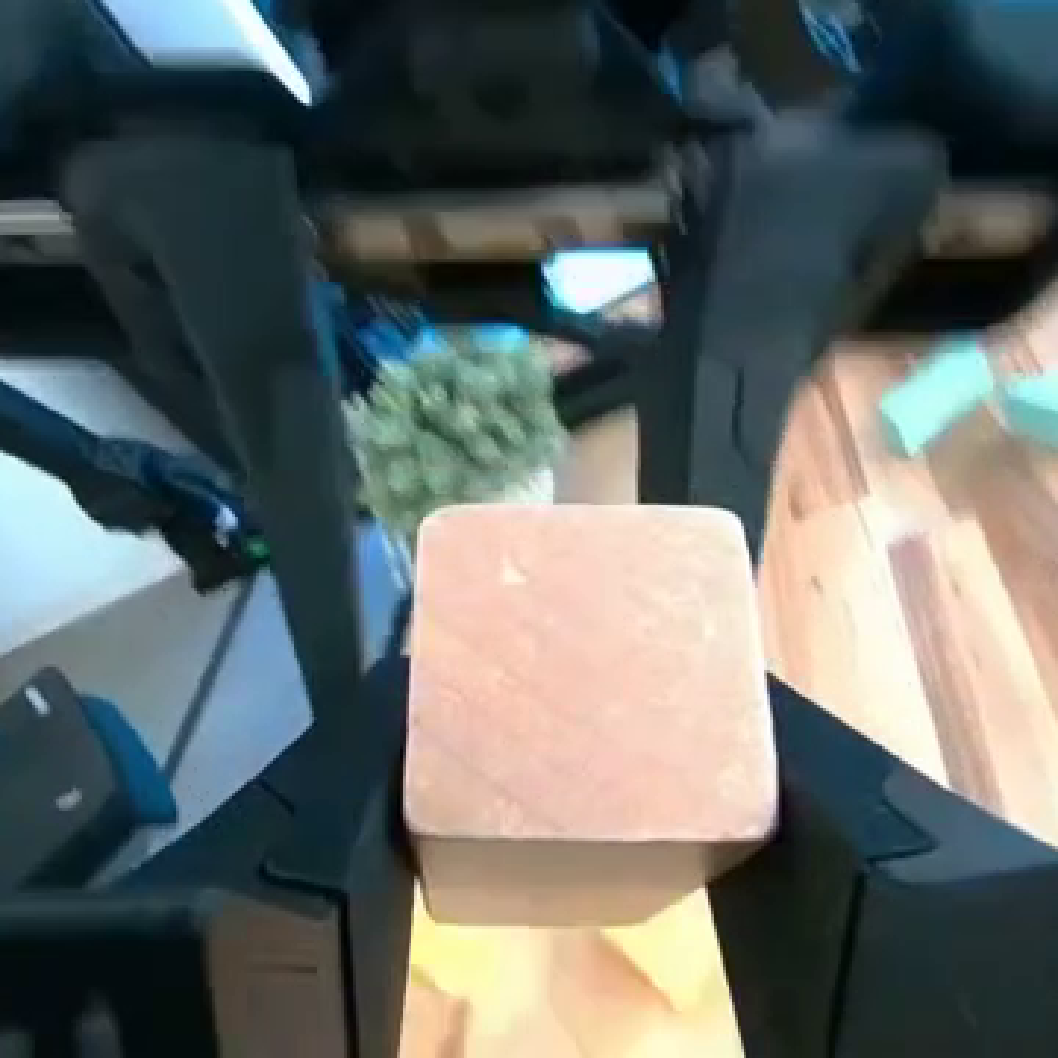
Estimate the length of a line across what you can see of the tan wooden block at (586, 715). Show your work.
Physical size: about 2.9 cm
Edge pixels: (407, 715), (771, 715)
Apparent size = 771 - 407 = 364 px
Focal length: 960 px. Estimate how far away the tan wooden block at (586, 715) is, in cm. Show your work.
Distance from the camera = focal length * physical size / apparent size = 960 * 2.9 / 364 = 7.6 cm
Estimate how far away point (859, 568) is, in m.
0.484
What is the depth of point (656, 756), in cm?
7.4
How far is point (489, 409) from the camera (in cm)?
60.5
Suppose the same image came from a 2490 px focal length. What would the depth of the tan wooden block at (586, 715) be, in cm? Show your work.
Distance from the camera = focal length * physical size / apparent size = 2490 * 2.9 / 364 = 19.8 cm
